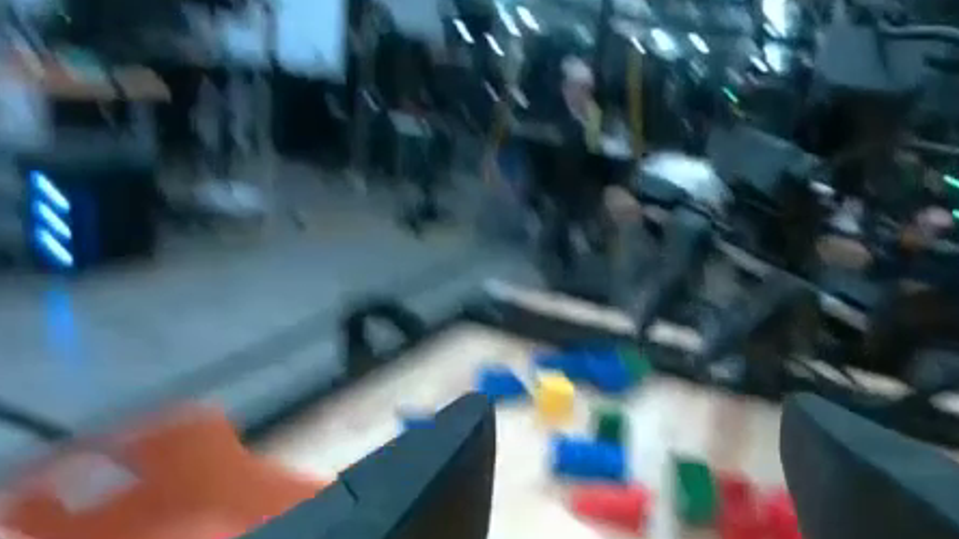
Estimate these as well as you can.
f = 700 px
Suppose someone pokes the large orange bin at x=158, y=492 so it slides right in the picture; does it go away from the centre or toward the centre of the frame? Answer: toward the centre
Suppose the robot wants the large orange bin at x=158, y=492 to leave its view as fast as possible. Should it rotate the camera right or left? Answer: right
